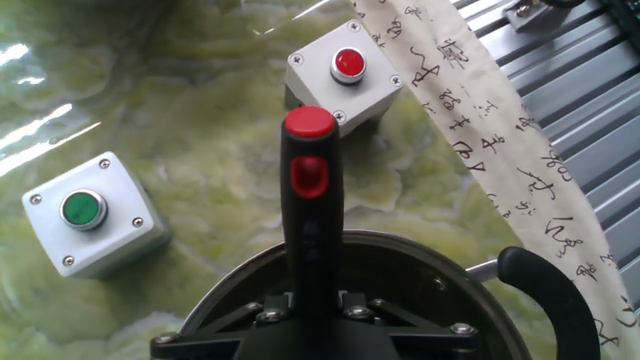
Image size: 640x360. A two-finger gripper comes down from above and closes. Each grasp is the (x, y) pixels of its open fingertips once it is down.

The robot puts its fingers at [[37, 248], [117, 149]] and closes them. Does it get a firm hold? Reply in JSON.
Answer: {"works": true}

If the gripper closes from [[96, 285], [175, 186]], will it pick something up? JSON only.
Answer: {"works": false, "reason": "slips"}

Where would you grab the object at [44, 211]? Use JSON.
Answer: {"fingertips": [[37, 246], [154, 186]]}

